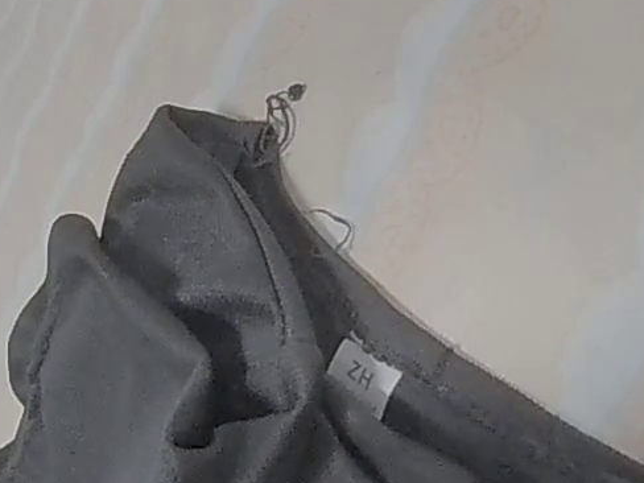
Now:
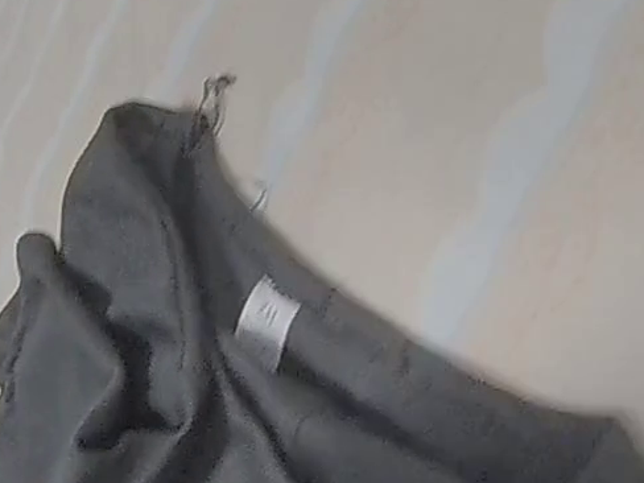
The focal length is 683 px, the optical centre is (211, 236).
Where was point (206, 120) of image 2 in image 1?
[273, 133]
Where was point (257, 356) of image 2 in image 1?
[360, 413]
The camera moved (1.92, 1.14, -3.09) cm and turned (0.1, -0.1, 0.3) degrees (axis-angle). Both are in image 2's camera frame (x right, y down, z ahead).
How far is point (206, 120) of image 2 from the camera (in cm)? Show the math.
Same point in image 1: (273, 133)
Lens distortion: small
Without the rotation = (273, 133) rotated by (-0.1, 0.1, -0.3) degrees = (274, 134)
Parallax in x = 274 - 206 = 68 px
Pixels from centre = 274 - 211 = 63 px
Depth = (focal length * move right - pixels from centre * move ahead) / parallax = (683 * 1.92 - 63 * (-3.09)) / 68 = (1311.36 - (-194.67)) / 68 = 1506.03 / 68 = 22.1 cm
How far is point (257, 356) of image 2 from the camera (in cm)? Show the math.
Same point in image 1: (360, 413)
Lens distortion: small
Without the rotation = (360, 413) rotated by (-0.1, 0.1, -0.3) degrees = (362, 414)
Parallax in x = 362 - 257 = 105 px
Pixels from centre = 362 - 211 = 151 px
Depth = (focal length * move right - pixels from centre * move ahead) / parallax = (683 * 1.92 - 151 * (-3.09)) / 105 = (1311.36 - (-466.59)) / 105 = 1777.95 / 105 = 16.9 cm
